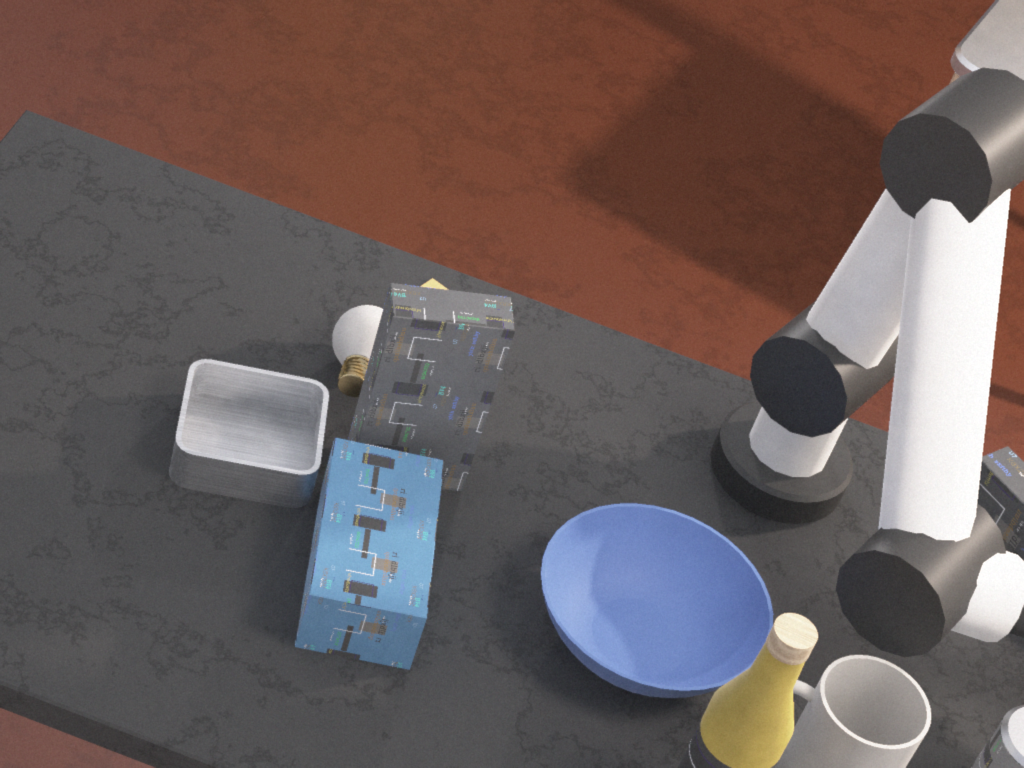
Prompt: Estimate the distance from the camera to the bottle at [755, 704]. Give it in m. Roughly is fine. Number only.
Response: 1.5

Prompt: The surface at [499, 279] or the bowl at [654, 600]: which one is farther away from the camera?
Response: surface at [499, 279]

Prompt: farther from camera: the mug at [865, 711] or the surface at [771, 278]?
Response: surface at [771, 278]

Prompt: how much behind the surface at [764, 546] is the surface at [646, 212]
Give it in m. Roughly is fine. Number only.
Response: 1.6

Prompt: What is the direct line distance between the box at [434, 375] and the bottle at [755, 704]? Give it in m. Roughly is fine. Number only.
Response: 0.4

